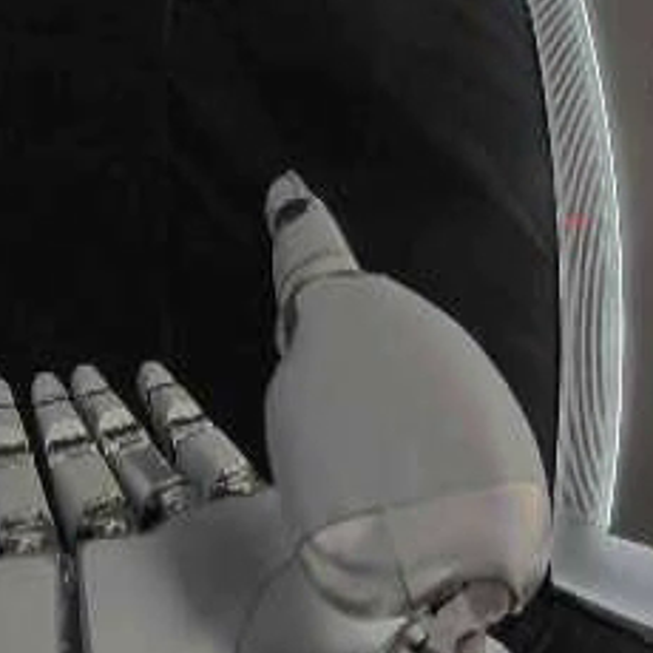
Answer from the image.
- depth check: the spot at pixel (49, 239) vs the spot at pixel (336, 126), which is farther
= spot at pixel (336, 126)
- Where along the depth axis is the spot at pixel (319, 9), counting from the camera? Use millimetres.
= 670
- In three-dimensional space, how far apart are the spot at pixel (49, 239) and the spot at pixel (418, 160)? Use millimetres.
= 716
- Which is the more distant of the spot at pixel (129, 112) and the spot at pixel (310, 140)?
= spot at pixel (310, 140)
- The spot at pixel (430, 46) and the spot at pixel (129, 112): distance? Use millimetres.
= 710
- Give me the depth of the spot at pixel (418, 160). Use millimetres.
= 790
